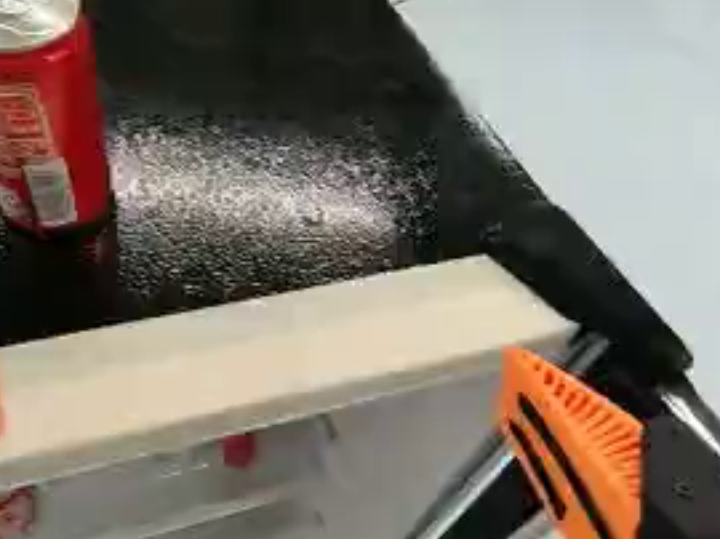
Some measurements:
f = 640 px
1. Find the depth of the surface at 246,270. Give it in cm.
29.5 cm
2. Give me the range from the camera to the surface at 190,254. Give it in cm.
29.4 cm
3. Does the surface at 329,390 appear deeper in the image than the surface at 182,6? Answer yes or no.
No
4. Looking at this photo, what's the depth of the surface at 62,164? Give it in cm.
26.1 cm
